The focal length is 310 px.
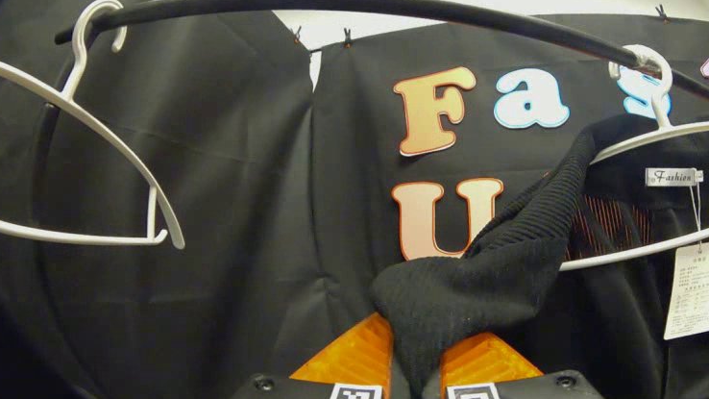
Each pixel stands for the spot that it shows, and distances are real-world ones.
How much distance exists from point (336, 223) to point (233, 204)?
35.6 cm

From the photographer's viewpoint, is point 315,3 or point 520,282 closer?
point 520,282

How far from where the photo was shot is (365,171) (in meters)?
1.007

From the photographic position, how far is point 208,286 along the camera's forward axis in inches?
25.57

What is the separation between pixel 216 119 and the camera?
0.707 m

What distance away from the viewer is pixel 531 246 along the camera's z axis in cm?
12.2

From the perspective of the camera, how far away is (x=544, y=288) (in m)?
0.116

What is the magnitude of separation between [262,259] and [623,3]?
1.882 metres

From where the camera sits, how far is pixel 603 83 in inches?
24.94

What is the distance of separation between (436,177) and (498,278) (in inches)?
30.33

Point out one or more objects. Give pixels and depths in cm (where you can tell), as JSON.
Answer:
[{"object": "black rail", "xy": [378, 2], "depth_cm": 15.2}, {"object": "empty white hanger", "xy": [71, 117]}, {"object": "paper tag", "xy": [691, 290]}, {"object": "black knit garment", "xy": [494, 271], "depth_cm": 12.5}]

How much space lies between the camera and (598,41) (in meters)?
0.153

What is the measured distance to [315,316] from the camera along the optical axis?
2.930ft

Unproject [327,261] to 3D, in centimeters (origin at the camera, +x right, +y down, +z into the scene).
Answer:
(-9.4, 23.0, 97.9)

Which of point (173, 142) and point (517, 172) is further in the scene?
point (517, 172)

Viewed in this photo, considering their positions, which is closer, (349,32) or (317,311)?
(317,311)

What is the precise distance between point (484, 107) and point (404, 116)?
0.260 meters

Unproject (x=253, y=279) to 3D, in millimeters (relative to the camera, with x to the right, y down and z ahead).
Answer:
(-285, 253, 795)
